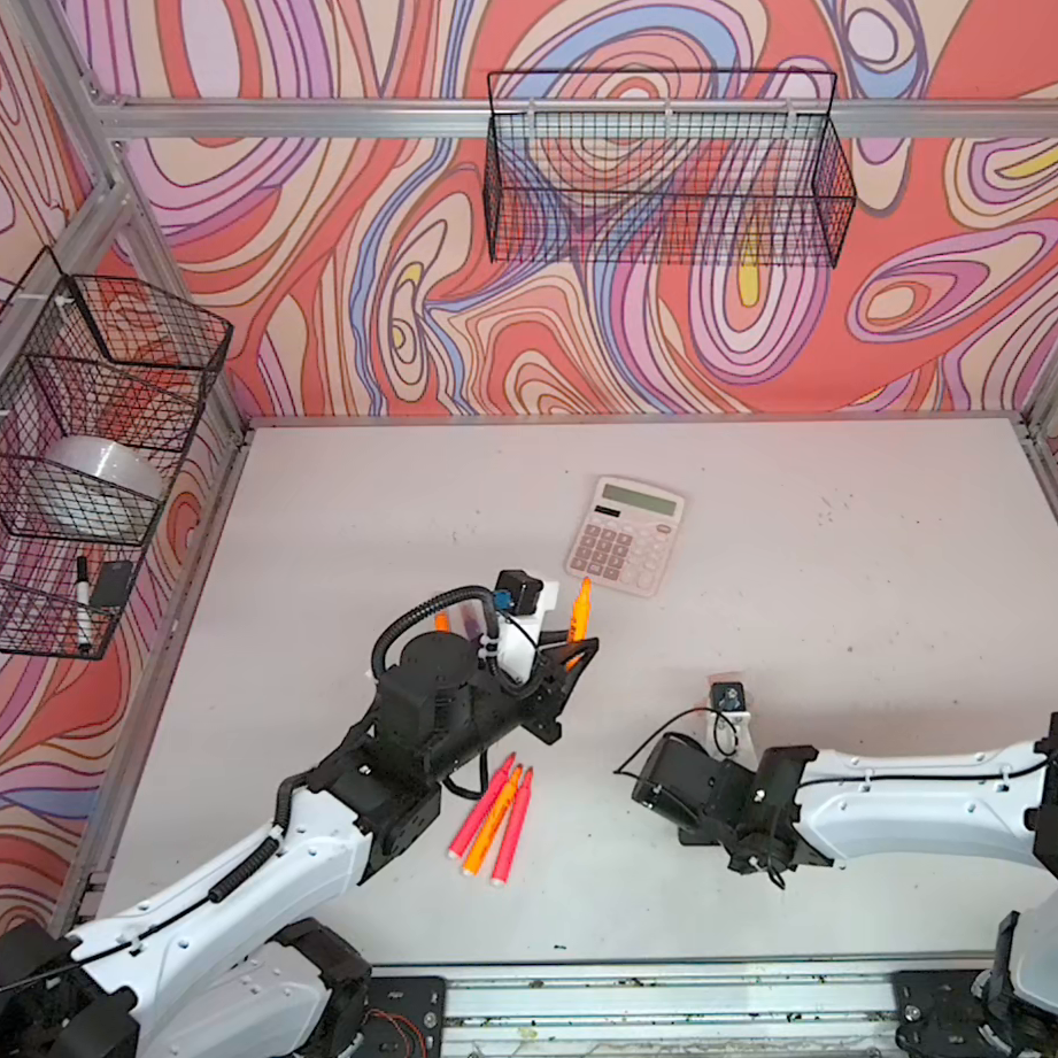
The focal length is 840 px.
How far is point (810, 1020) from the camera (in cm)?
76.0
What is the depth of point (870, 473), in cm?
118.4
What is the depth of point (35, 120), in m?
0.847
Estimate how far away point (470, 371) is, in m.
1.212
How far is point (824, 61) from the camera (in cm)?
91.7
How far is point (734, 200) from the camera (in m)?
1.042
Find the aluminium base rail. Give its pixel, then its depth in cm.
(566, 1057), 73.5 cm
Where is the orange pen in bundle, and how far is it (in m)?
(504, 795), 0.869 m
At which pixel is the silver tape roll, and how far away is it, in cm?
(89, 488), 70.9 cm
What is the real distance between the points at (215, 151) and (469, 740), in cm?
74.1
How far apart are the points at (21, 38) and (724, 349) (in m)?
0.871
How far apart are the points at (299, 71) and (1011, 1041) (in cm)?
112.7
